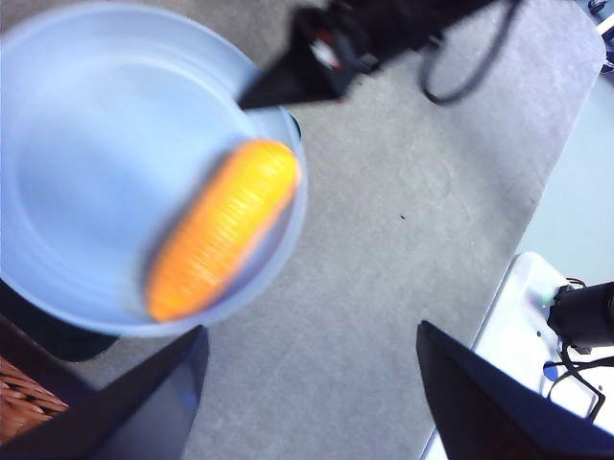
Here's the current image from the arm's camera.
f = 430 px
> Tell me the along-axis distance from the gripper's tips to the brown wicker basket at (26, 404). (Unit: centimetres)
8.0
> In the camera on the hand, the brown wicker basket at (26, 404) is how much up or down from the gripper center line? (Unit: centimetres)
9.8 down
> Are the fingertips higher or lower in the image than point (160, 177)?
lower
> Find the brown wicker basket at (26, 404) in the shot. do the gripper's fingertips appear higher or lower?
higher
